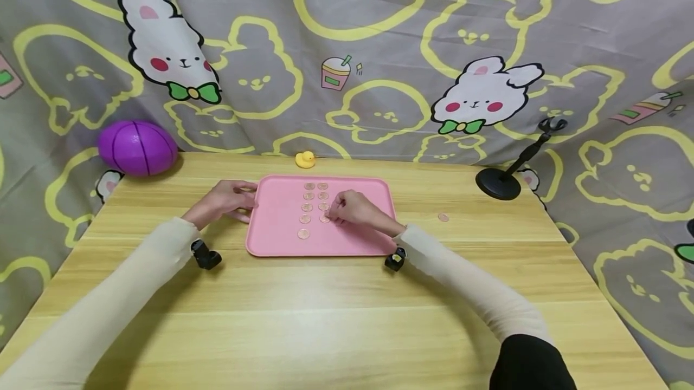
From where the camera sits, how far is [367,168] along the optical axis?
662mm

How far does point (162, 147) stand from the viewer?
513 mm

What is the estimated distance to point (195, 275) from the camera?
0.44 m

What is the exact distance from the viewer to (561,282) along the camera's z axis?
0.51 metres

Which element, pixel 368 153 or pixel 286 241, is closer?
pixel 286 241

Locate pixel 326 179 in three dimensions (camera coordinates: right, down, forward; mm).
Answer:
(-51, -45, 621)

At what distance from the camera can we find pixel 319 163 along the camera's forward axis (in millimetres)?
660

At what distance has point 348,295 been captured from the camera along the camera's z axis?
444mm

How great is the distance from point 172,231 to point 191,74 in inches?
12.75

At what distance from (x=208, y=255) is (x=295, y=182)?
0.26 m

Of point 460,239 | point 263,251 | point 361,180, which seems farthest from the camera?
point 361,180

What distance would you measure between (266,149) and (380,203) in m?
0.32

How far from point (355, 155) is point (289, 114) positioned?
0.21 metres

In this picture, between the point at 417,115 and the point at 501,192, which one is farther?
the point at 501,192

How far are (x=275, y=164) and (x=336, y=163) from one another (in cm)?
15.7

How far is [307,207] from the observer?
55.6cm

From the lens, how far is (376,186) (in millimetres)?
612

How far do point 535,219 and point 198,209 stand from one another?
731mm

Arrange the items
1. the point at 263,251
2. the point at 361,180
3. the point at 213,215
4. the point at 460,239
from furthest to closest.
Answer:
the point at 361,180 > the point at 460,239 > the point at 263,251 > the point at 213,215

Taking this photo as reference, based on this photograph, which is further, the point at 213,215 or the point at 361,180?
the point at 361,180

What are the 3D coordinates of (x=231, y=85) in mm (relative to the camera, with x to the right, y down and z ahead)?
(-210, -221, 457)

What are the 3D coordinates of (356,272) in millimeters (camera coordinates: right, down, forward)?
(18, 160, 478)

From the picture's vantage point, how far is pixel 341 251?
0.50 metres
